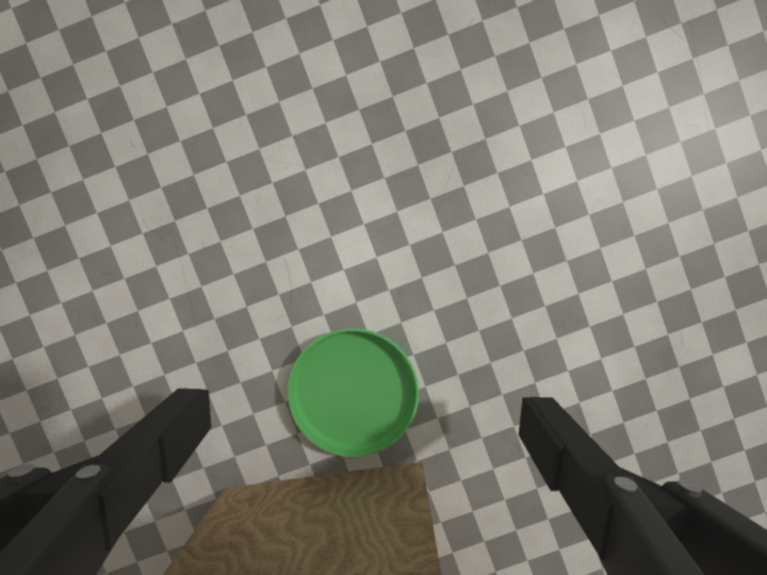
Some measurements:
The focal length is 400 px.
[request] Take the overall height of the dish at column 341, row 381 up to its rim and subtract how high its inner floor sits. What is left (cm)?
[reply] 0.7 centimetres
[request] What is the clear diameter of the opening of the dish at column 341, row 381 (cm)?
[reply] 5.3 centimetres
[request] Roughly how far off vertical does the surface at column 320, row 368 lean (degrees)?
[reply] 90°
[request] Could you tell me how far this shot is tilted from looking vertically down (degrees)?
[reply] 4°
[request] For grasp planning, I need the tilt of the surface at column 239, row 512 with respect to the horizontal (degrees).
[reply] 90°
